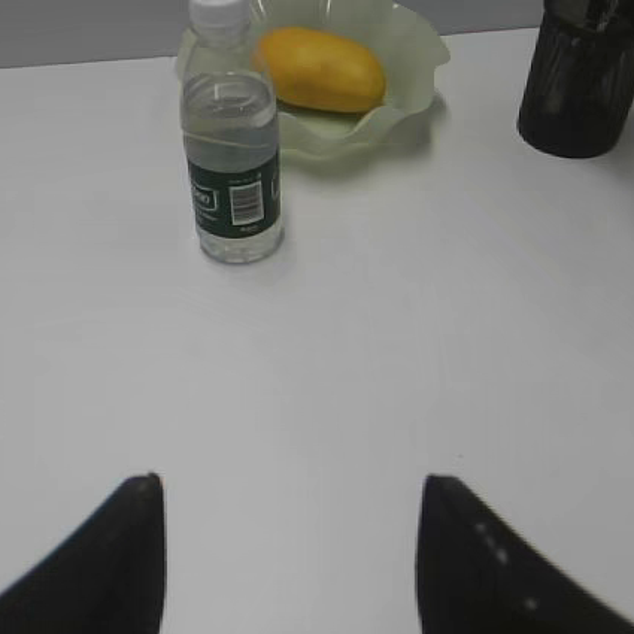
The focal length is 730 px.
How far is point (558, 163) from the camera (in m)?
0.565
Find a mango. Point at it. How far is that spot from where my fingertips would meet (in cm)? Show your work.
Where the fingertips would meet: pixel (290, 547), depth: about 12.0 cm
Mango: pixel (321, 70), depth: about 58.0 cm
Forward = object depth - fingertip depth = 58.0 - 12.0 = 46.0 cm
Right of the fingertips: about 3.5 cm
Down from the fingertips: about -24.1 cm
Straight-line distance = sqrt(forward^2 + right^2 + down^2) = sqrt(46.0^2 + 3.5^2 + (-24.1)^2) = 52.0 cm
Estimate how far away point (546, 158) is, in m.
0.568
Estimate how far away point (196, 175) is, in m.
0.459
